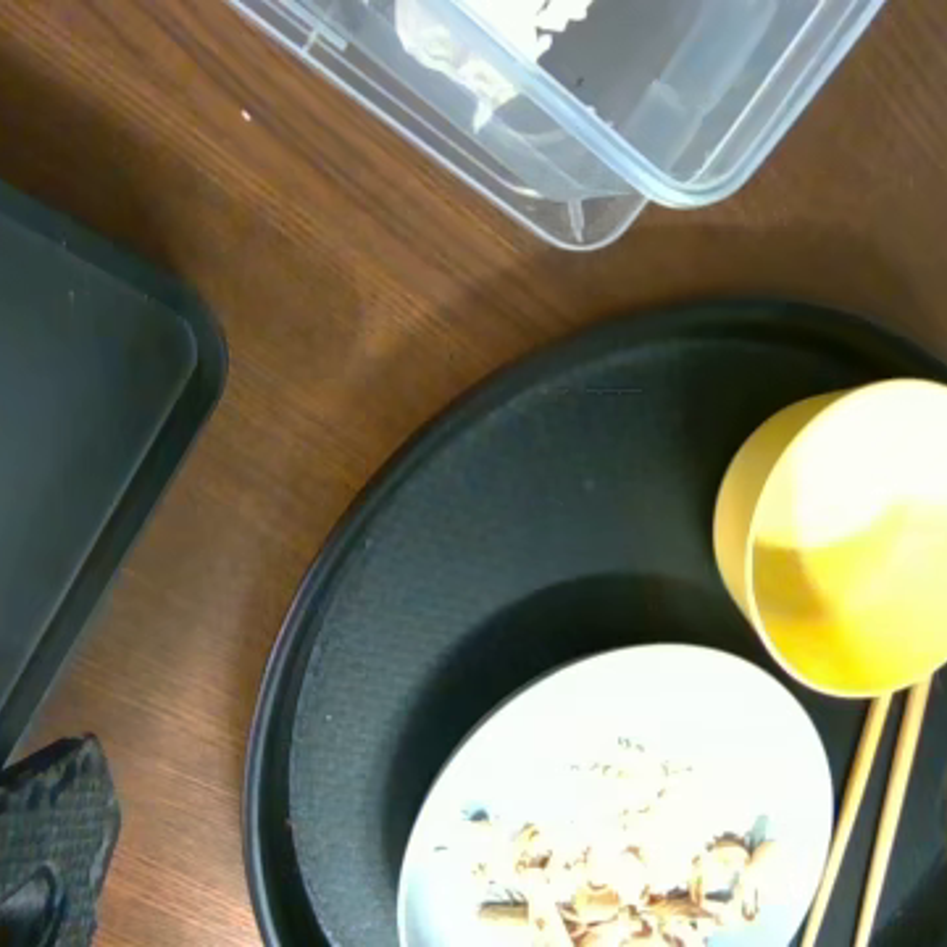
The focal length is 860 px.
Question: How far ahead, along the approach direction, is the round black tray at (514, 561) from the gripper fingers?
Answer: The round black tray at (514, 561): 8.0 in.

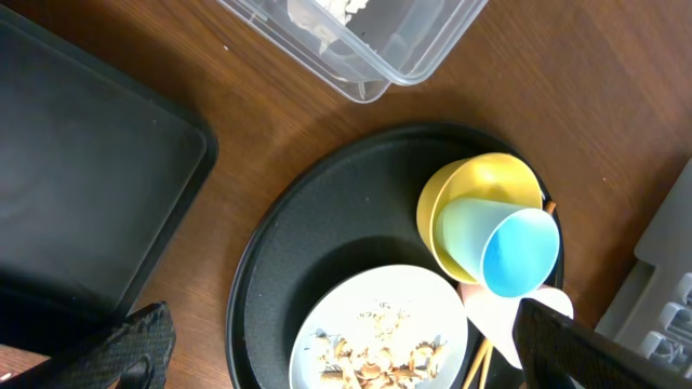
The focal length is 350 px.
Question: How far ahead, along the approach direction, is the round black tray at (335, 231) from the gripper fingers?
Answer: The round black tray at (335, 231): 8.0 in.

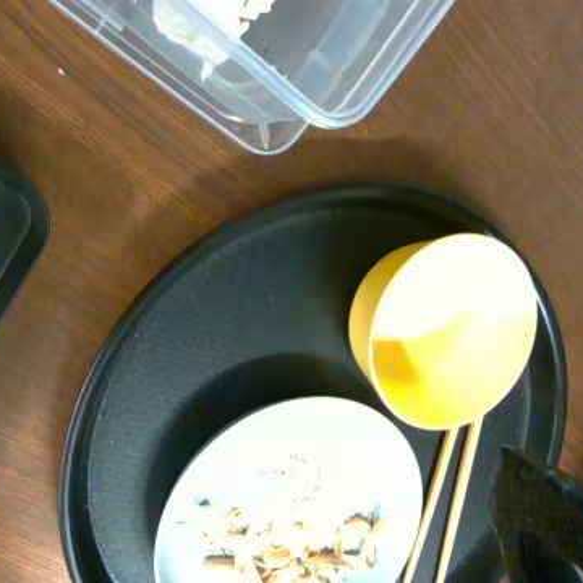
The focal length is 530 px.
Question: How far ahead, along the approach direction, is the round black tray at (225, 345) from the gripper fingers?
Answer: The round black tray at (225, 345): 8.0 in.

